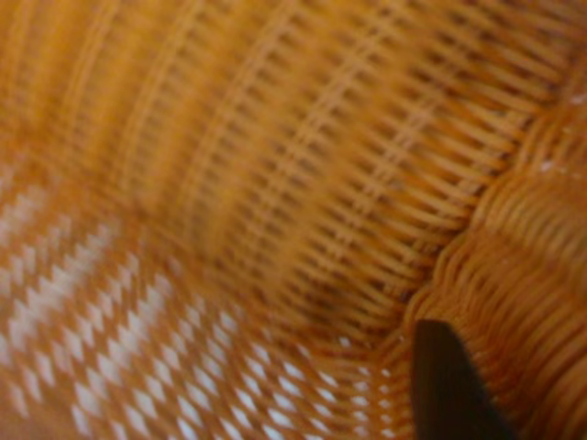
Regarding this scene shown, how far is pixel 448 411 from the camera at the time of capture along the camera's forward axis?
90mm

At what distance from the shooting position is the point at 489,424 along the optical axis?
86mm

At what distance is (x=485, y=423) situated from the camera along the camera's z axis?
0.283ft

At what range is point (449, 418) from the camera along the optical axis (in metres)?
0.088

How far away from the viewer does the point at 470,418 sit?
0.289 feet

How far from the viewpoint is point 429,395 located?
9.6 centimetres

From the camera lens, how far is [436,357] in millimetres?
107

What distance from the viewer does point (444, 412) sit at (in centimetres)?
9.0
